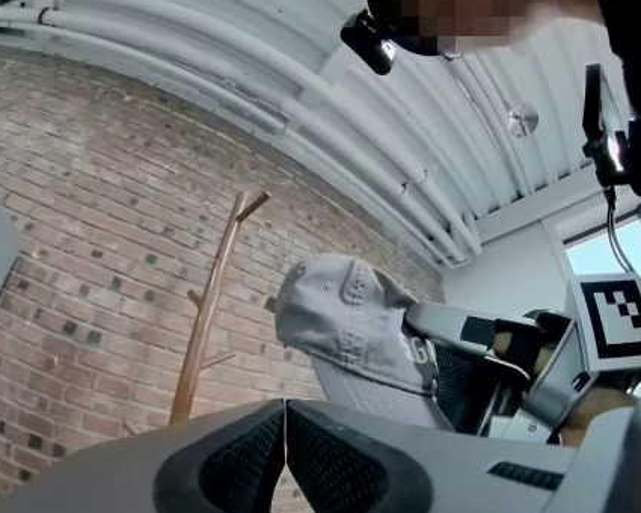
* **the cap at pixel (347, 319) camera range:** 0.17 m
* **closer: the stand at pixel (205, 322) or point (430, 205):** the stand at pixel (205, 322)
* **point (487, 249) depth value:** 2.08 m
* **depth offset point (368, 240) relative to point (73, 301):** 1.16 m
